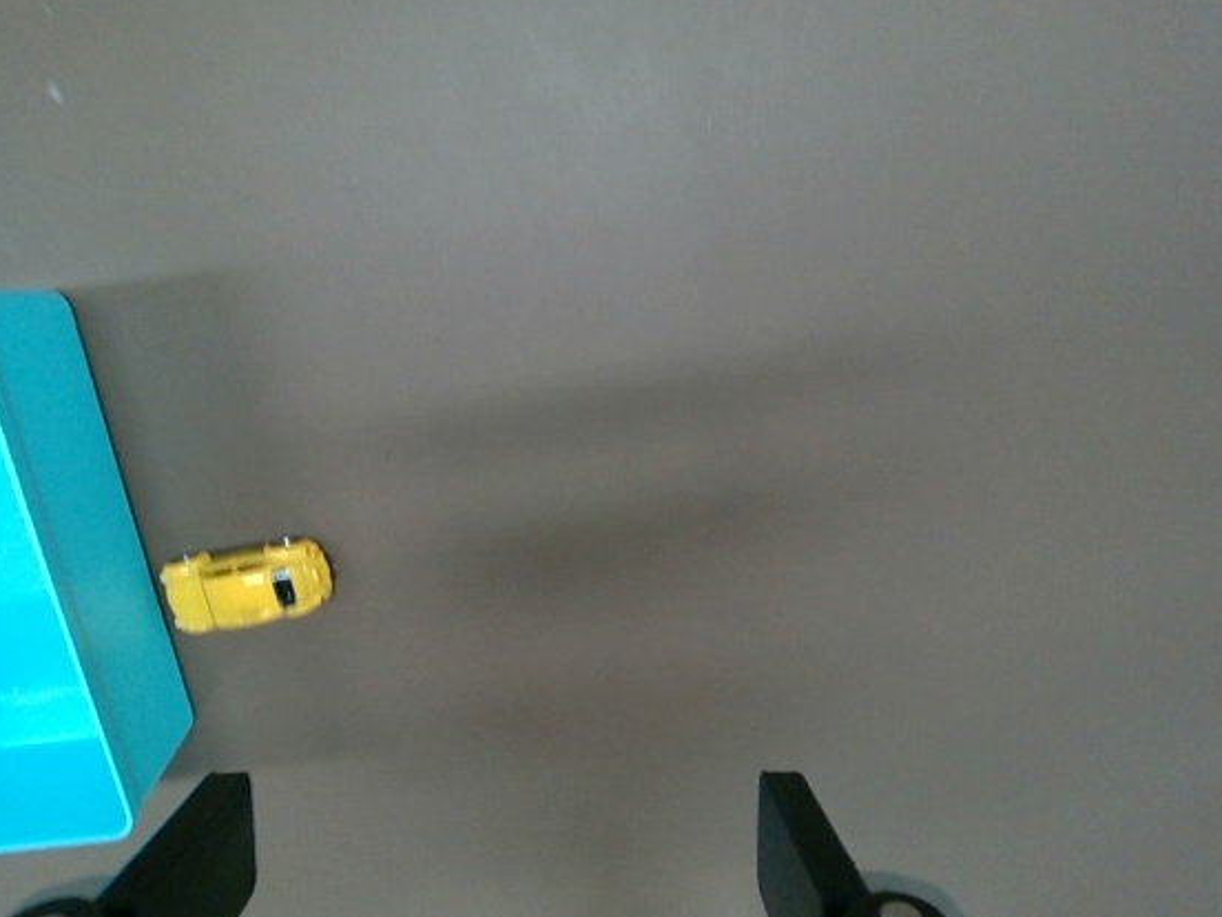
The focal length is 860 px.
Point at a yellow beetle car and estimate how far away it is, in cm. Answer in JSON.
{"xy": [268, 581], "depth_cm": 53.2}
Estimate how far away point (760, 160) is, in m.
0.48
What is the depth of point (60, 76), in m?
0.48
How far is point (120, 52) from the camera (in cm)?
47.5
